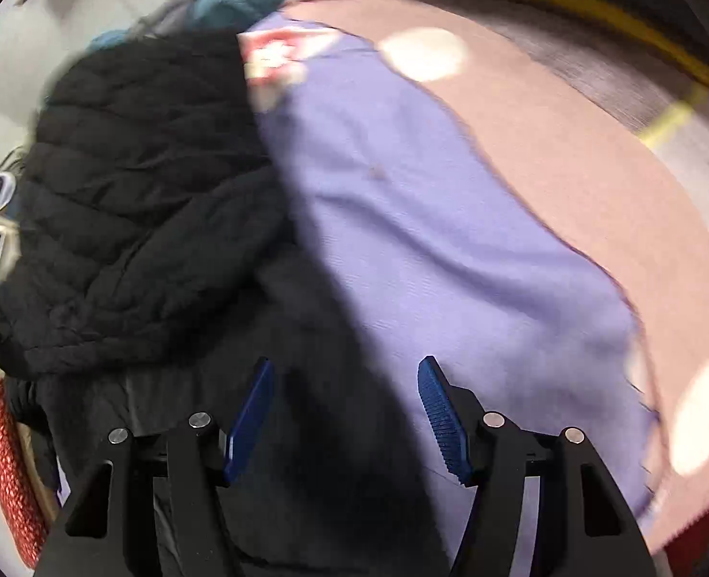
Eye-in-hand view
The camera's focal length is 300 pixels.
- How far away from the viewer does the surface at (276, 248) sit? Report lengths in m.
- 0.17 m
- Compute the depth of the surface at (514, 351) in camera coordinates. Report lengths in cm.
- 12 cm
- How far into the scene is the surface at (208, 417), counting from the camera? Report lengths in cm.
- 7 cm
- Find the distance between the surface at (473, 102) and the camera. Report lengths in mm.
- 151 mm
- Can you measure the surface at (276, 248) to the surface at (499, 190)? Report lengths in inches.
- 5 in
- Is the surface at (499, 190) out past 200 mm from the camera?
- no
